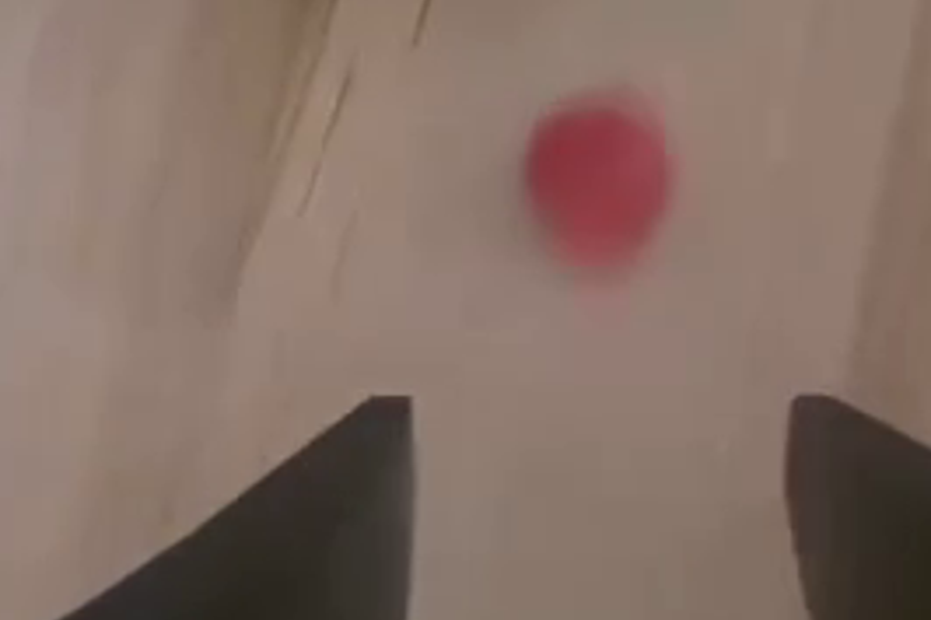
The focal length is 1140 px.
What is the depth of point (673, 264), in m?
0.211
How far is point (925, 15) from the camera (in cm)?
22.2
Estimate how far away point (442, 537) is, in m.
0.200
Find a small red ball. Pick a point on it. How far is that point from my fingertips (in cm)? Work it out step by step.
Where the fingertips would meet: at (620, 434), depth ~ 10.9 cm
Small red ball: at (600, 176), depth ~ 19.1 cm
Forward = object depth - fingertip depth = 19.1 - 10.9 = 8.2 cm
Right of the fingertips ~ 0.4 cm
Down from the fingertips ~ -2.9 cm
Distance = sqrt(forward**2 + right**2 + down**2) = sqrt(8.2**2 + 0.4**2 + (-2.9)**2) = 8.7 cm
